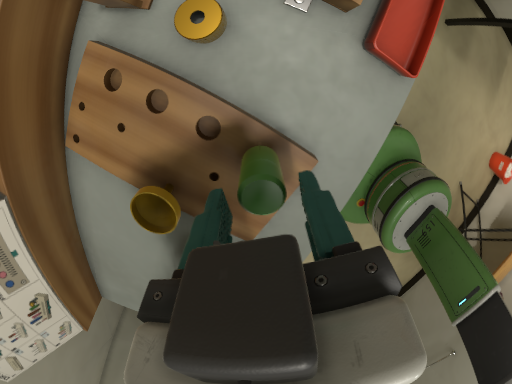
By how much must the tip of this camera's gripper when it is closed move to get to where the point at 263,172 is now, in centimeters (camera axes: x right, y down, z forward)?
(0.0, -1.6, -1.1)

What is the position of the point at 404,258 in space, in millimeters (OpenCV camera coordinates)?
(1396, 625, 1602)

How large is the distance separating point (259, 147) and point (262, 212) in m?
0.063

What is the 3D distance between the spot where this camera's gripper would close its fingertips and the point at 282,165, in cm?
7.3

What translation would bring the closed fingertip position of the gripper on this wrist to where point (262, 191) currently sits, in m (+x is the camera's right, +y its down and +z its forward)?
(-0.001, -0.003, -0.009)

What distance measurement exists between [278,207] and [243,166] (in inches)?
1.76

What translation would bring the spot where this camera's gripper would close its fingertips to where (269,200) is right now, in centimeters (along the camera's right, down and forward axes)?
(0.4, 0.3, -0.5)

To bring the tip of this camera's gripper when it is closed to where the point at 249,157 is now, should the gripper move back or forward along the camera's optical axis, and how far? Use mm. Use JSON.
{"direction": "forward", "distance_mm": 19}

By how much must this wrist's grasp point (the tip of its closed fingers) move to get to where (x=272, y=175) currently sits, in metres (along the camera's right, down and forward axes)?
(0.006, -0.014, -0.012)

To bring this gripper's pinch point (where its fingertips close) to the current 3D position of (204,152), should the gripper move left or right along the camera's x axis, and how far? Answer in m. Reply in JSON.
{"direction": "left", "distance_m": 0.058}

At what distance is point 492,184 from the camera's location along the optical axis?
111.5 cm

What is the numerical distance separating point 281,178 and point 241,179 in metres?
0.029

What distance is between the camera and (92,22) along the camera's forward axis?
0.136 m

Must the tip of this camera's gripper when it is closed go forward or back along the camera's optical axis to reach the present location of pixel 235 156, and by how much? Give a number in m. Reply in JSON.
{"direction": "forward", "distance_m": 0.057}

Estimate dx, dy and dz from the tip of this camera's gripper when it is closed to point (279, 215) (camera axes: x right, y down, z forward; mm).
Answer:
(25, 28, 121)

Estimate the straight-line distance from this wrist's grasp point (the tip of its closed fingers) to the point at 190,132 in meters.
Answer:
0.103

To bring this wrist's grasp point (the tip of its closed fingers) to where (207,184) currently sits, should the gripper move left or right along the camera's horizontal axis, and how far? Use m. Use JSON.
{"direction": "left", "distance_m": 0.059}

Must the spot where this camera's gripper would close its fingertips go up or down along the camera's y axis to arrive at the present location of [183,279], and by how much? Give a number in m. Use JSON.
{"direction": "down", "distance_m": 0.020}

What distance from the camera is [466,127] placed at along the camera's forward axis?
925 millimetres

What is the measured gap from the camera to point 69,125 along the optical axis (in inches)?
7.29
